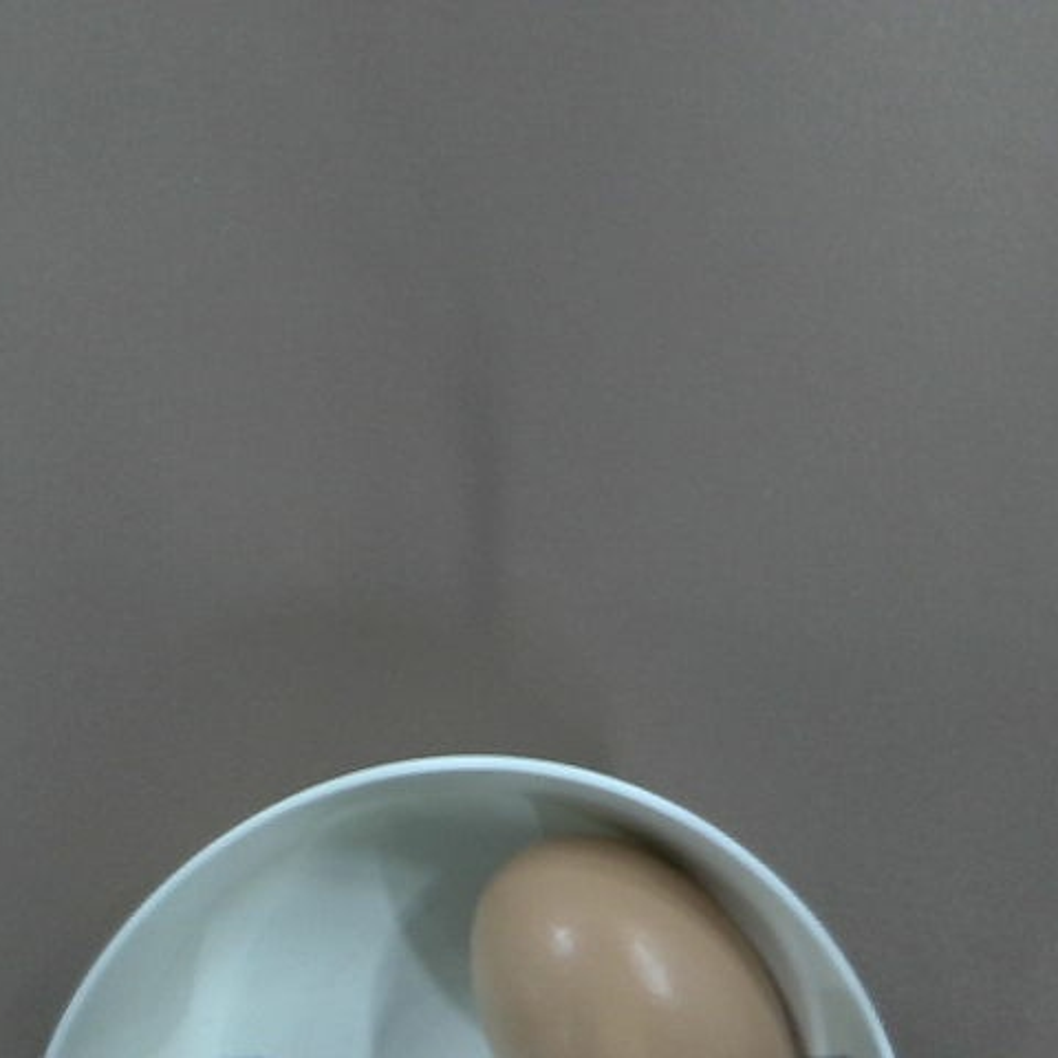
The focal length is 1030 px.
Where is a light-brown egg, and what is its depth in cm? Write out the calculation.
Pixel: (631, 955)
Opposite edges: (472, 948), (750, 948)
Size in the image = 750 - 472 = 278 px
Physical size ≈ 4.2 cm
Distance from the camera = focal length · physical size / size in the image = 1030 · 4.2 / 278 = 15.6 cm
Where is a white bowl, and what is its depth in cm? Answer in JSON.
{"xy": [417, 772], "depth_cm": 16.1}
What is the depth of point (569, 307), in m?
0.191
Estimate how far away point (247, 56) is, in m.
0.194
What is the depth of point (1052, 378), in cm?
19.1
